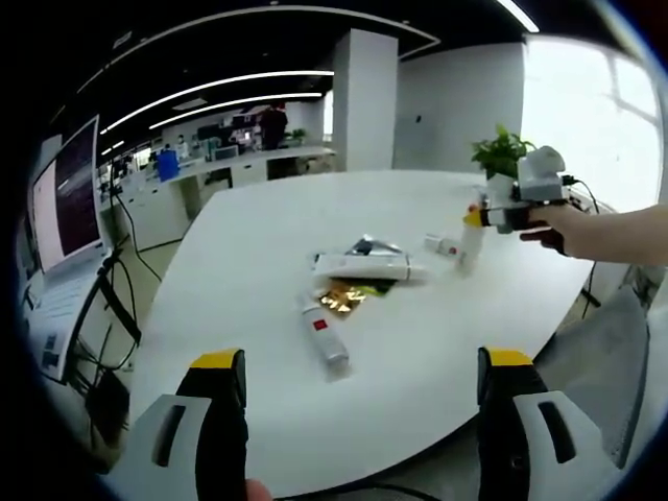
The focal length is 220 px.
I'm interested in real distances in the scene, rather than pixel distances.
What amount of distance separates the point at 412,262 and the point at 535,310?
25.9 cm

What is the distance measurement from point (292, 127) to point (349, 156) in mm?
3213

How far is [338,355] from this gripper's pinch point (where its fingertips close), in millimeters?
113

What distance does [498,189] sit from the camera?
862 mm

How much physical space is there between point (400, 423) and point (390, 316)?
15.5 centimetres

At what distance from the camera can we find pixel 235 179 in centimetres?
197.8

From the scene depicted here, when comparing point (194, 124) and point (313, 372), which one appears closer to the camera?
point (313, 372)

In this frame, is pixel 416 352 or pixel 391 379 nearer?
pixel 391 379

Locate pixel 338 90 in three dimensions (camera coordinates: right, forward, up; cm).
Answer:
(-21.6, 231.6, 221.5)

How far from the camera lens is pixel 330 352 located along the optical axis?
0.735 feet

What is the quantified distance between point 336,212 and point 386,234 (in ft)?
0.62

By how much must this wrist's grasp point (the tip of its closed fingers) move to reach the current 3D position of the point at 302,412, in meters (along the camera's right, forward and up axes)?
(-0.052, 0.058, -0.111)

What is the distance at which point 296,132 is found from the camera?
4.72 meters

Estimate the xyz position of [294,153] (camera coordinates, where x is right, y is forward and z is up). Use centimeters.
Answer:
(-69.2, 228.4, 118.8)

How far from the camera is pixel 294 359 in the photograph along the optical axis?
24.0cm

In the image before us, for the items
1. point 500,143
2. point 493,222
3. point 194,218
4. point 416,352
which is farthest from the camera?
point 194,218

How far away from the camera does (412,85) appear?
2556 mm

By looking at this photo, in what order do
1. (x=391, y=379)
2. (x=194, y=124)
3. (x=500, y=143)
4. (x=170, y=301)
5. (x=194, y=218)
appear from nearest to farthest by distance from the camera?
(x=391, y=379)
(x=170, y=301)
(x=500, y=143)
(x=194, y=218)
(x=194, y=124)

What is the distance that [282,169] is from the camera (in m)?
3.10

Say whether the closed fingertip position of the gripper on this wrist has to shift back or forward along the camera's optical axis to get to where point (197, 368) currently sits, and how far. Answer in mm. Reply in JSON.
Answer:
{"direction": "back", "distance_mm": 52}

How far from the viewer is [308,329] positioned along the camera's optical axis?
283 millimetres

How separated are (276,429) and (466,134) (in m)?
2.99

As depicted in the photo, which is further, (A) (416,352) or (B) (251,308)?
(B) (251,308)

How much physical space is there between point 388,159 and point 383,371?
312.3 cm

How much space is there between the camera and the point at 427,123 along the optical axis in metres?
2.63

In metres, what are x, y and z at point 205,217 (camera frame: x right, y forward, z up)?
(-0.526, 0.636, 0.139)

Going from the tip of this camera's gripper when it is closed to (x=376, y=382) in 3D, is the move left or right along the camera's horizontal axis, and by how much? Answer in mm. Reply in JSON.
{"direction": "right", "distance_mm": 26}
